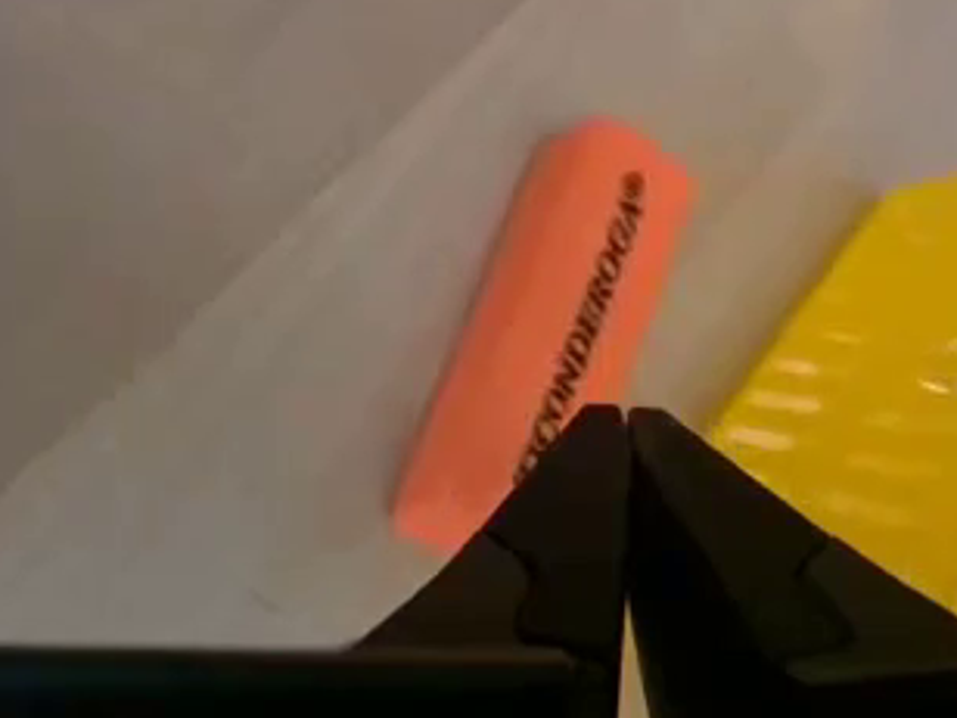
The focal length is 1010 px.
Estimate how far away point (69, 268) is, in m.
0.101
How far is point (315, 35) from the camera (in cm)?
11.3
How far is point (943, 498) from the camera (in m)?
0.117
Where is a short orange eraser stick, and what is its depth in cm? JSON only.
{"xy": [551, 340], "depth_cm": 12.7}
